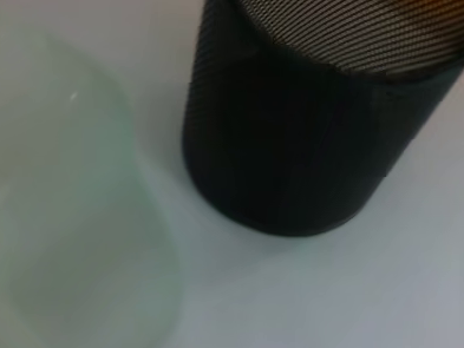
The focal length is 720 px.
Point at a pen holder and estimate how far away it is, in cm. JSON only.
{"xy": [339, 89], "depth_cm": 18.6}
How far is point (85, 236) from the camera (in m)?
0.235
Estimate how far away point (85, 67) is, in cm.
23.8
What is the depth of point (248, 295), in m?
0.258
